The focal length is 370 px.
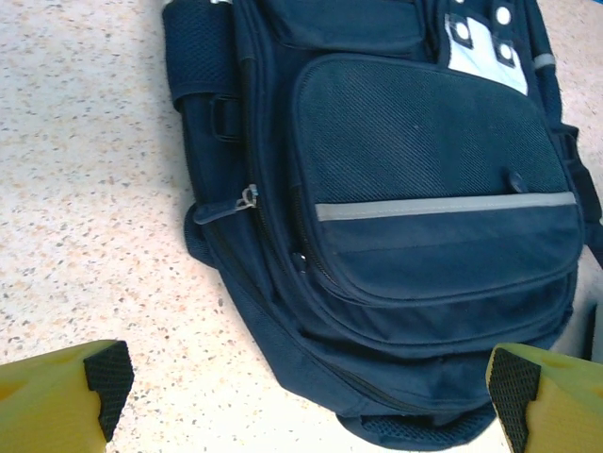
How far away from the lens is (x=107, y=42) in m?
0.271

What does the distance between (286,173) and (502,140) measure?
0.590 feet

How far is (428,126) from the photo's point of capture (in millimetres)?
247

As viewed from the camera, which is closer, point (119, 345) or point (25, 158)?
point (119, 345)

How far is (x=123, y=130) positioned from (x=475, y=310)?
273 mm

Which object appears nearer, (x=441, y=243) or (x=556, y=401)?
(x=556, y=401)

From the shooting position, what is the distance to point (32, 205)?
233mm

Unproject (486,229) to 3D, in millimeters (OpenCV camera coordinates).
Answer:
(125, 3, 247)

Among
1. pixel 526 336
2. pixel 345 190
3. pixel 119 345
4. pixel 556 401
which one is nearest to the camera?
pixel 556 401

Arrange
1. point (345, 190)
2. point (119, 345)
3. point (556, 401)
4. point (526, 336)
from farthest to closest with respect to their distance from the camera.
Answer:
point (526, 336)
point (345, 190)
point (119, 345)
point (556, 401)

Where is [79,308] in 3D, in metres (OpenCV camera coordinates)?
(-0.140, 0.052, 0.229)

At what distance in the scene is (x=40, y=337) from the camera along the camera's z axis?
0.219 metres

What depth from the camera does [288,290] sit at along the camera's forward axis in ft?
0.688

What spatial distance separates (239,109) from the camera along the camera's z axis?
0.784 ft

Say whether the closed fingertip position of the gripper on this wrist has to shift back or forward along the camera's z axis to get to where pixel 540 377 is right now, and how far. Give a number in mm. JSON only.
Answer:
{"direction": "back", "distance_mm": 20}

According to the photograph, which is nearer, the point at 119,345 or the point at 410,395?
the point at 119,345

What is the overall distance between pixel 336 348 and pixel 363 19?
0.707 feet

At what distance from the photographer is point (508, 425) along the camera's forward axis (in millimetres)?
86

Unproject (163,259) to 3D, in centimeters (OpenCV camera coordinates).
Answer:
(-9.5, 2.3, 25.2)

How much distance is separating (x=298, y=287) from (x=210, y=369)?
99 mm

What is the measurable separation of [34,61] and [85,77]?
3.2 centimetres

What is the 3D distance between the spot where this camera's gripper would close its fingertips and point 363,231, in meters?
0.125

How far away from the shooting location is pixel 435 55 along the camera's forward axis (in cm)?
26.9

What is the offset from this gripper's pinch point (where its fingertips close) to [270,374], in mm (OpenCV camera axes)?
(-23, 71, 167)

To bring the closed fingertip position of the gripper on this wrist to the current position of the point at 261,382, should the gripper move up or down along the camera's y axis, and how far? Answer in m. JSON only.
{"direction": "down", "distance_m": 0.076}

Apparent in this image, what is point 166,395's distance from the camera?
235 mm

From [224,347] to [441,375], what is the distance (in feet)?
0.477
